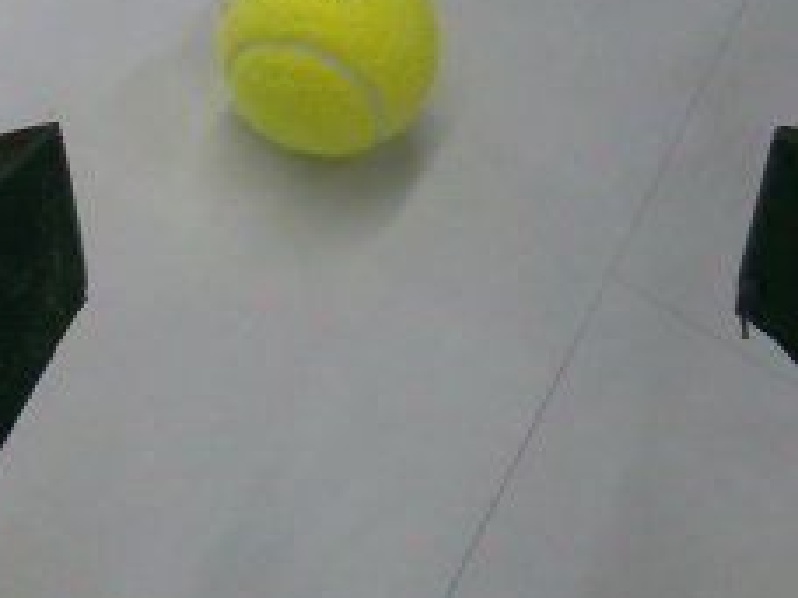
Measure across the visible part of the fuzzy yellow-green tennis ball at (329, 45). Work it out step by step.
Physical size ≈ 6.2 cm
Edge pixels: (218, 45), (435, 45)
Size in pixels = 435 - 218 = 217 px
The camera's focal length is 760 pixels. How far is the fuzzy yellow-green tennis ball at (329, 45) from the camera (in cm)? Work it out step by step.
Depth = focal length * physical size / size in pixels = 760 * 6.2 / 217 = 21.7 cm
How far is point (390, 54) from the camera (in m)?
0.208
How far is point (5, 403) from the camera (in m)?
0.080
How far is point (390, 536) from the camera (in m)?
0.188
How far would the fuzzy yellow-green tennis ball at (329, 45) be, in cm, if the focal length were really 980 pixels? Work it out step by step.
Depth = focal length * physical size / size in pixels = 980 * 6.2 / 217 = 28.0 cm
